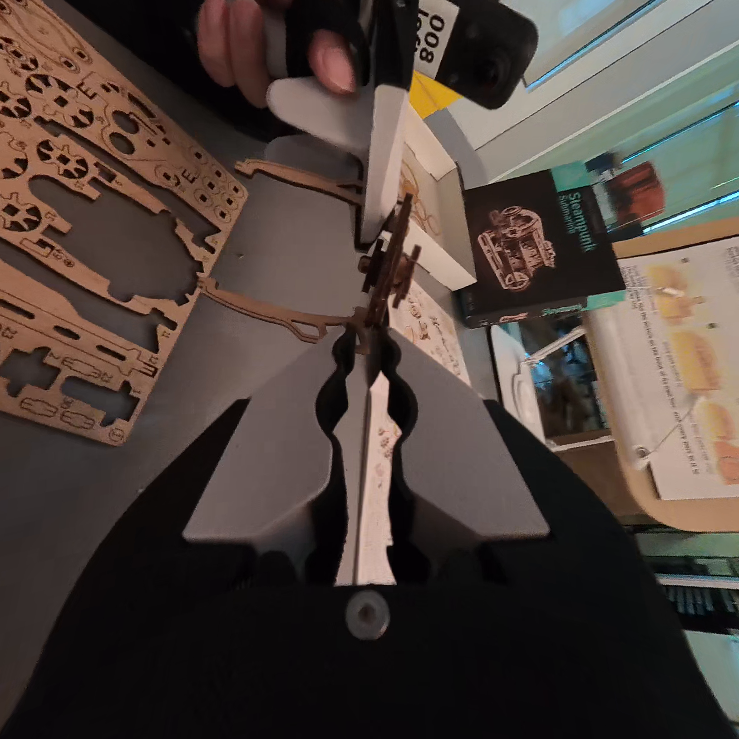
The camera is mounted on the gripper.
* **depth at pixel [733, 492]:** 0.362 meters
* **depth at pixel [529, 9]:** 2.386 meters
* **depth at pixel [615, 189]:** 3.377 meters
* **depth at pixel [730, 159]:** 3.708 meters
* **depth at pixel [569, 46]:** 2.621 meters
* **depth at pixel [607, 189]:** 3.380 meters
